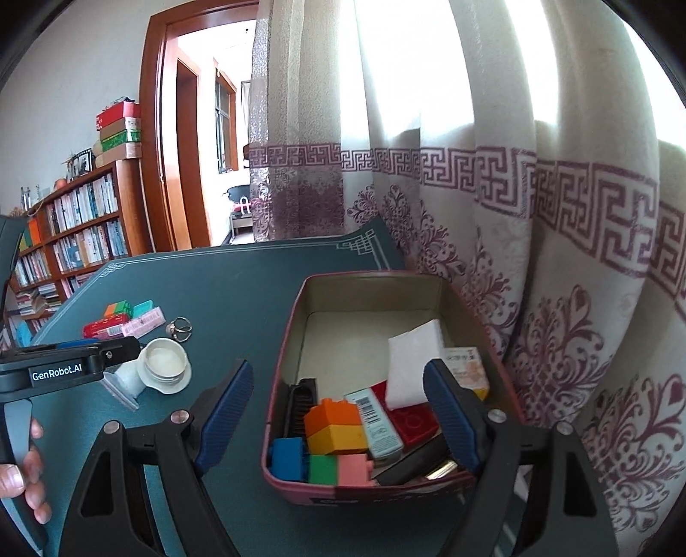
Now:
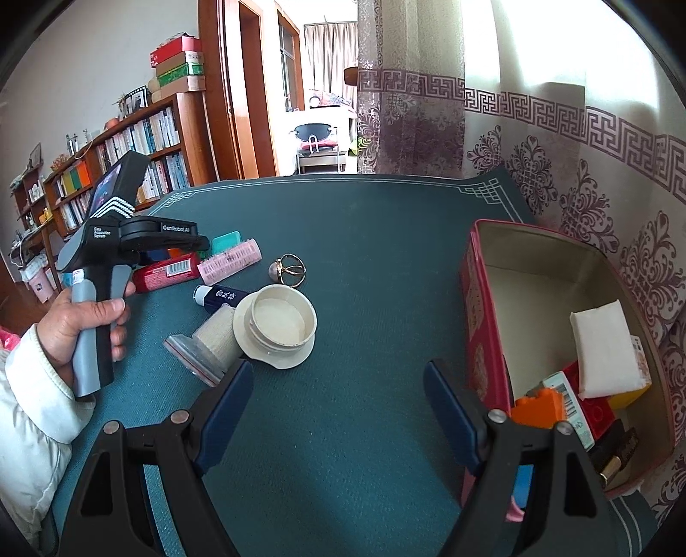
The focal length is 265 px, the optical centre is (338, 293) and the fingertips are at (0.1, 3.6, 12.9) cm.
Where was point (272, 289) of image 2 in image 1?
[158, 342]
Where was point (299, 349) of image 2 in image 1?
[177, 380]
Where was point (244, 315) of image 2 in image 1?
[143, 359]
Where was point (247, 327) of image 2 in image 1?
[144, 366]
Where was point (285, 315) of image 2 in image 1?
[167, 358]
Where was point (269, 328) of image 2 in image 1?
[157, 367]
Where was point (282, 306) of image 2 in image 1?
[165, 352]
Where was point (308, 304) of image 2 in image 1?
[181, 350]
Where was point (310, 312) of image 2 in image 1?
[183, 355]
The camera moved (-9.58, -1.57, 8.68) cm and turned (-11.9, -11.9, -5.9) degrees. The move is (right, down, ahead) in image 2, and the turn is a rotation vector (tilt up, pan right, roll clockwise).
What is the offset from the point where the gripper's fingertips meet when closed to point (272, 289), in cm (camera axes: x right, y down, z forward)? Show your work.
Same point in image 1: (158, 342)
Lens distortion: too large to triangulate
Depth by eye: about 19.1 cm
Right of the camera = (x - centre x) * depth / focal length = (272 - 338) * 19.1 / 265 = -4.8 cm
Down from the camera = (y - centre y) * depth / focal length = (289 - 293) * 19.1 / 265 = -0.3 cm
Offset = (right, down, depth) - fingertips = (-4.8, -0.3, 19.1) - (0.1, 3.6, 12.9) = (-4.9, -3.9, 6.2) cm
Would the fingertips close on that exact spot? no
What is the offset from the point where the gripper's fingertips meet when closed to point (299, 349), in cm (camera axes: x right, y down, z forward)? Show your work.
Same point in image 1: (177, 380)
Lens distortion: too large to triangulate
Depth by eye: about 18.2 cm
Right of the camera = (x - centre x) * depth / focal length = (299 - 338) * 18.2 / 265 = -2.7 cm
Down from the camera = (y - centre y) * depth / focal length = (349 - 293) * 18.2 / 265 = 3.8 cm
Offset = (right, down, depth) - fingertips = (-2.7, 3.8, 18.2) - (0.1, 3.6, 12.9) = (-2.8, 0.2, 5.3) cm
Would the fingertips close on that exact spot? no
